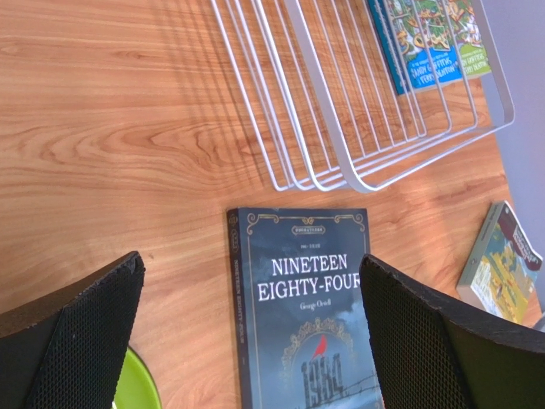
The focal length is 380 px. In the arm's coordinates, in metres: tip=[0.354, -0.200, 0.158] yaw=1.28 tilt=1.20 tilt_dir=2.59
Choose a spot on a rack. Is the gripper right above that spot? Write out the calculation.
Rack: at (368, 149)
Where the gripper would land: (133, 284)
Error right in the image ≈ 0.260 m
Error up in the image ≈ 0.169 m
Image right, in the arm's axes = (cos(yaw), sin(yaw)) = (cos(1.28), sin(1.28)) = (0.287, 0.958)
Image up, in the arm's axes = (-sin(yaw), cos(yaw)) = (-0.958, 0.287)
Move = error right × image right + error up × image up = 0.260 × (0.287, 0.958) + 0.169 × (-0.958, 0.287) = (-0.087, 0.298) m
Target = tip + move = (0.354, -0.200) + (-0.087, 0.298) = (0.267, 0.098) m
Length of the move = √((-0.087)² + 0.298²) = 0.310 m
Lined up (within 0.02 m)? 0.310 ≥ 0.02, so no
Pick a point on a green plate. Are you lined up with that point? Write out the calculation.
Green plate: at (138, 408)
Where the gripper would land: (133, 284)
Error right in the image ≈ 0.005 m
Error up in the image ≈ -0.079 m
Image right, in the arm's axes = (cos(yaw), sin(yaw)) = (cos(1.28), sin(1.28)) = (0.287, 0.958)
Image up, in the arm's axes = (-sin(yaw), cos(yaw)) = (-0.958, 0.287)
Move = error right × image right + error up × image up = 0.005 × (0.287, 0.958) + (-0.079) × (-0.958, 0.287) = (0.077, -0.018) m
Target = tip + move = (0.354, -0.200) + (0.077, -0.018) = (0.431, -0.218) m
Length of the move = √(0.077² + (-0.018)²) = 0.079 m
Lined up (within 0.02 m)? 0.079 ≥ 0.02, so no
